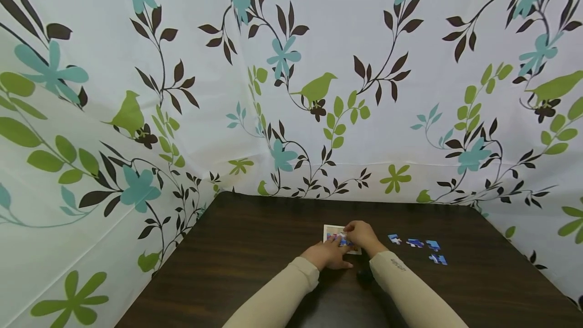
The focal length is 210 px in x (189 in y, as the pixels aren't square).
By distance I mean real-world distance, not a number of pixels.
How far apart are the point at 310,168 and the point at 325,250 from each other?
271 mm

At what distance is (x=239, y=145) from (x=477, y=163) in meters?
0.730

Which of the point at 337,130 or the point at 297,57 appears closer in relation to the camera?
the point at 297,57

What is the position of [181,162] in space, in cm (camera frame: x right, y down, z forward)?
(-28.6, -0.3, 52.7)

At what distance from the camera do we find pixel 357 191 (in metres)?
0.730

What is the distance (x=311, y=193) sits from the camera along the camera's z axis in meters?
0.756

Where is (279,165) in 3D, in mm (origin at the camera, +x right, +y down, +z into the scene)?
(-45, 7, 657)

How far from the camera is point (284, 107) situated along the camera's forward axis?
54.2 centimetres

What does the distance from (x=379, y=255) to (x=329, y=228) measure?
0.236 m

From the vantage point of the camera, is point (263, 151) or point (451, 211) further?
point (451, 211)

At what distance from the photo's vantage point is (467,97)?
20.26 inches

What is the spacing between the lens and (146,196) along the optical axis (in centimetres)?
47.3

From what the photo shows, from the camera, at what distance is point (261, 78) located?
515 millimetres

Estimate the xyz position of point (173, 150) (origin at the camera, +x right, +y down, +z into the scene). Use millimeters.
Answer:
(-285, -36, 492)

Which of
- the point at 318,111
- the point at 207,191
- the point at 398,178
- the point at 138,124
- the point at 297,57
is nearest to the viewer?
the point at 138,124

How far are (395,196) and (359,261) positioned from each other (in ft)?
0.961

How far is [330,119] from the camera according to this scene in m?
0.560

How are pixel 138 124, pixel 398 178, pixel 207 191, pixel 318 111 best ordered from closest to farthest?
pixel 138 124, pixel 318 111, pixel 398 178, pixel 207 191

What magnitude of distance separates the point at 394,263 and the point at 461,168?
1.375 feet

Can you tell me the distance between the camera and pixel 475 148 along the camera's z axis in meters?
0.605

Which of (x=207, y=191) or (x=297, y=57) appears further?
(x=207, y=191)

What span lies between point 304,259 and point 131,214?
384mm

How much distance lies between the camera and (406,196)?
739mm
